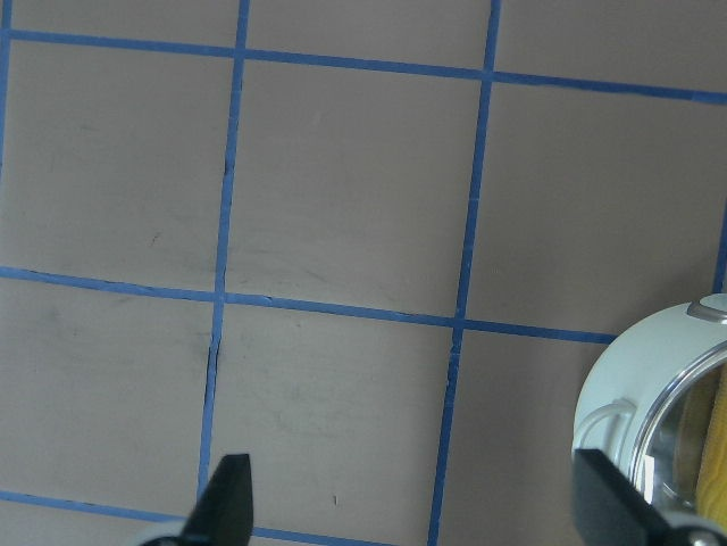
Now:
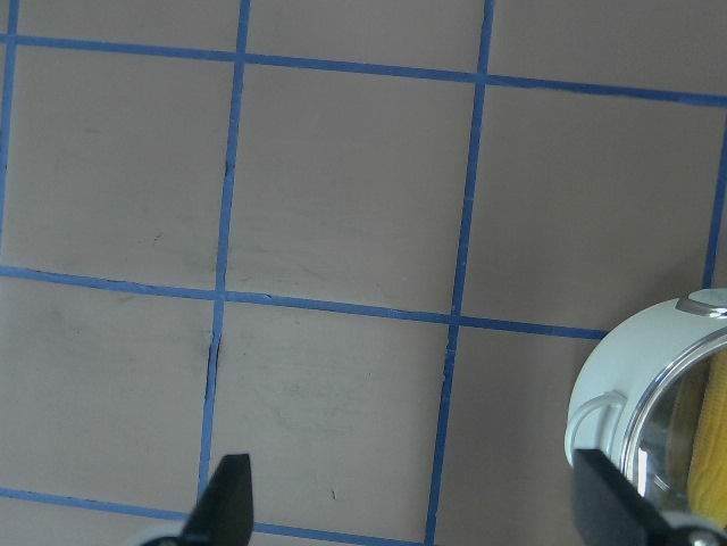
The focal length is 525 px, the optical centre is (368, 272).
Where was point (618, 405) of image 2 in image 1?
[627, 414]
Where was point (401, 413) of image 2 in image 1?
[404, 417]
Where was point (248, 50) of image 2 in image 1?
[247, 46]
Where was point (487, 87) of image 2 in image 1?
[494, 84]
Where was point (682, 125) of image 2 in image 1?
[694, 124]
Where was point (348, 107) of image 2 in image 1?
[350, 105]
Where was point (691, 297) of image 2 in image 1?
[702, 302]
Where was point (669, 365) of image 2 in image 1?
[681, 374]
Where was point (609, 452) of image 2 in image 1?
[617, 460]
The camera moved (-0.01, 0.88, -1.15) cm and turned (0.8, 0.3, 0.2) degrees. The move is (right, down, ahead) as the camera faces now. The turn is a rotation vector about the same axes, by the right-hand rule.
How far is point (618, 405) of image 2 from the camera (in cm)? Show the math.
Match in image 1: (627, 414)
Lens distortion: small
Corrected for the turn = (627, 414) rotated by (-0.8, -0.3, -0.2) degrees = (625, 421)
Disparity in y = 421 - 405 = 16 px
Pixels from centre = 421 - 272 = 149 px
Depth = (focal length × move down - pixels from centre × move ahead) / disparity = (525 × 0.88 - 149 × (-1.15)) / 16 = (462 - (-171.35)) / 16 = 633.35 / 16 = 39.6 cm
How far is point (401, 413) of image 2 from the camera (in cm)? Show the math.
Match in image 1: (404, 417)
Lens distortion: small
Corrected for the turn = (404, 417) rotated by (-0.8, -0.3, -0.2) degrees = (402, 425)
Disparity in y = 425 - 413 = 12 px
Pixels from centre = 425 - 272 = 153 px
Depth = (focal length × move down - pixels from centre × move ahead) / disparity = (525 × 0.88 - 153 × (-1.15)) / 12 = (462 - (-175.95)) / 12 = 637.95 / 12 = 53.2 cm
